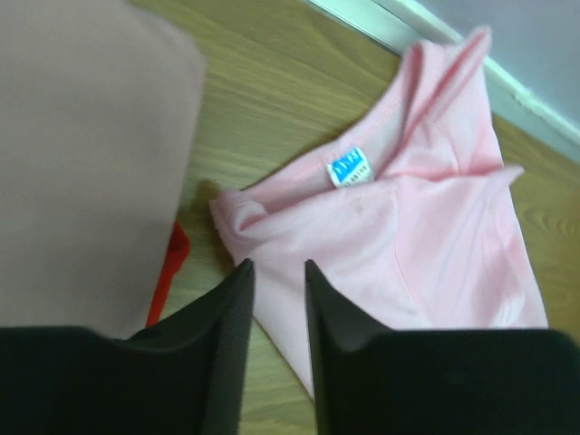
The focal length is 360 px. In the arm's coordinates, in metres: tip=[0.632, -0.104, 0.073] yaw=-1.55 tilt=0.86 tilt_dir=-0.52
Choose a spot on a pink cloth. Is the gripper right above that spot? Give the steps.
Pink cloth: at (420, 244)
Going straight down, the gripper lands at: (252, 253)
Offset right in the picture ~ 0.123 m
Offset up in the picture ~ -0.012 m (measured in the arm's xy plane; from this camera angle, the point appears above the landing spot)
Picture right, in the arm's axes = (cos(yaw), sin(yaw)) = (cos(-1.55), sin(-1.55)) = (0.021, -1.000)
Picture up, in the arm's axes = (-sin(yaw), cos(yaw)) = (1.000, 0.021)
Move = offset right * picture right + offset up * picture up = 0.123 * (0.021, -1.000) + (-0.012) * (1.000, 0.021) = (-0.009, -0.123) m
Target = tip + move = (0.632, -0.104) + (-0.009, -0.123) = (0.623, -0.227) m
Distance to move = sqrt((-0.009)**2 + (-0.123)**2) = 0.123 m
Lined up (within 0.02 m)? 0.123 >= 0.02, so no
